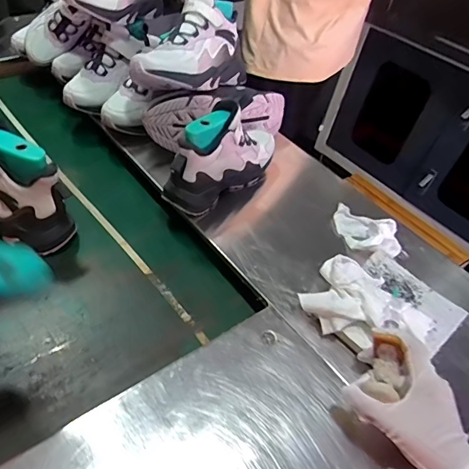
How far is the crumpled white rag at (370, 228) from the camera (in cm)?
65.1
